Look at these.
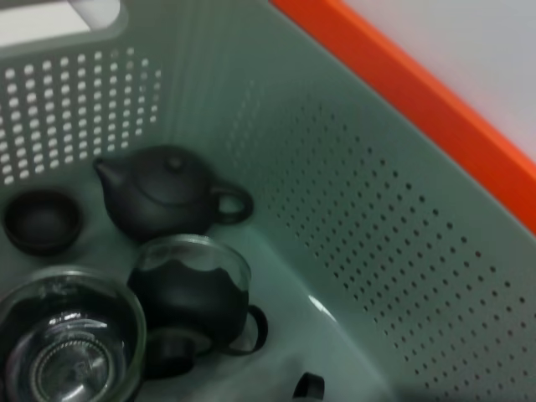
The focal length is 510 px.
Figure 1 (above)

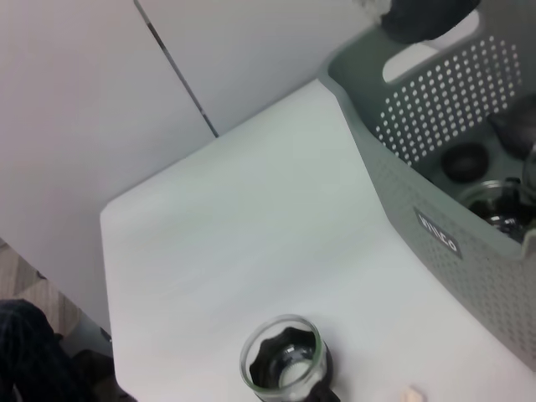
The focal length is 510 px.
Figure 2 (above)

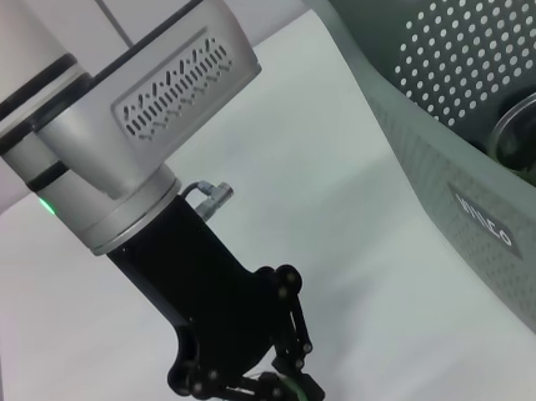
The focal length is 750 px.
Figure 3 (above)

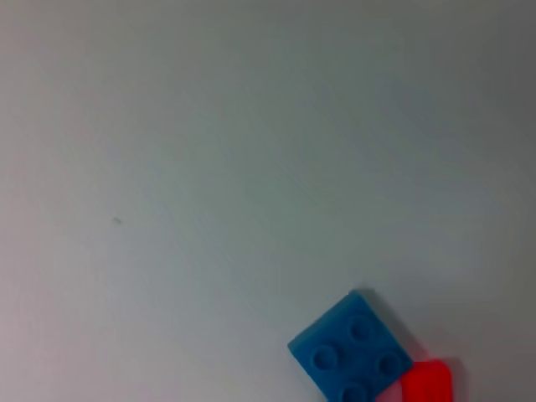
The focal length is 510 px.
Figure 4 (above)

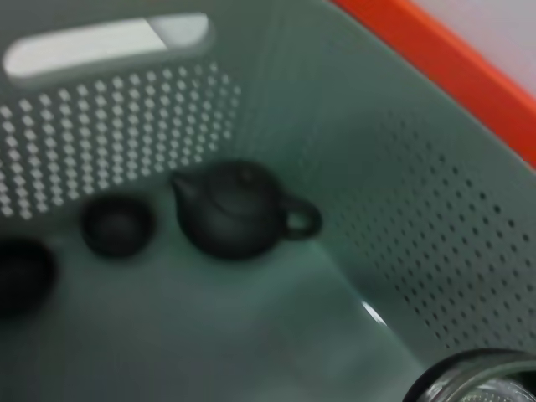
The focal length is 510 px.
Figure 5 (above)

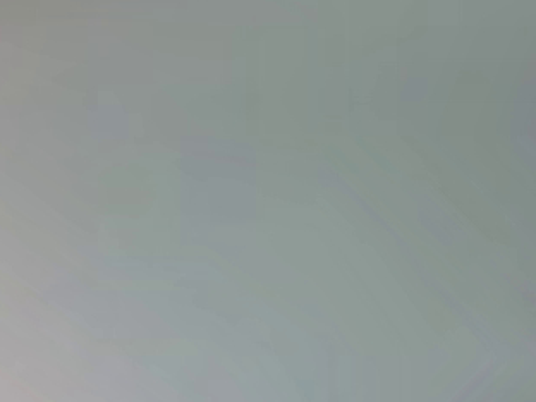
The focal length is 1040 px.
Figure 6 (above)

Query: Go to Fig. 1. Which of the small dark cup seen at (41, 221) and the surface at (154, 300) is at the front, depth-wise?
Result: the surface at (154, 300)
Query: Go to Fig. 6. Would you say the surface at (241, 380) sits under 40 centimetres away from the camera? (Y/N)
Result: Y
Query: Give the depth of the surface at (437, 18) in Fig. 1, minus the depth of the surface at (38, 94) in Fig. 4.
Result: 8.7 centimetres
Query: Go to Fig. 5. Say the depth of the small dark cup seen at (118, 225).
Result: 34.4 centimetres
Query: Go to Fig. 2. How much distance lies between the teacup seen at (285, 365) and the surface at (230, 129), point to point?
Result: 49.8 centimetres
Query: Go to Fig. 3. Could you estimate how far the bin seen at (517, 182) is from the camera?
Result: 28.5 centimetres
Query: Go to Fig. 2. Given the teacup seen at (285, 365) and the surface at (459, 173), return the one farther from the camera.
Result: the surface at (459, 173)
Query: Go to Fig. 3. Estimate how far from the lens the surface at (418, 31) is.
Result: 49.5 centimetres
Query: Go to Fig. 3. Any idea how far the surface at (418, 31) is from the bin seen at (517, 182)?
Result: 23.4 centimetres
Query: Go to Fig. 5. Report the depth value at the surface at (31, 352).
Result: 29.6 centimetres
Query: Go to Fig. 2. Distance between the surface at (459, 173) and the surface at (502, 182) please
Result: 8.5 centimetres
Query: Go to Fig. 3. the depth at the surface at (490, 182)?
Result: 29.6 centimetres
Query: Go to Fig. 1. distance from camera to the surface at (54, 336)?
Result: 26.2 centimetres
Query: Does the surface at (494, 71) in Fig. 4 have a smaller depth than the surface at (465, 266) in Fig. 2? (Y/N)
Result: Y
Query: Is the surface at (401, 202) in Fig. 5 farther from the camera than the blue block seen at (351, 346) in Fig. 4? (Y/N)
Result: Y
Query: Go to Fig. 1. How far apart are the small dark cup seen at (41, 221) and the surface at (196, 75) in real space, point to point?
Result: 14.1 centimetres
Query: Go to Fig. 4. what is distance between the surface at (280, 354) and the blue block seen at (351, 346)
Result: 2.5 centimetres
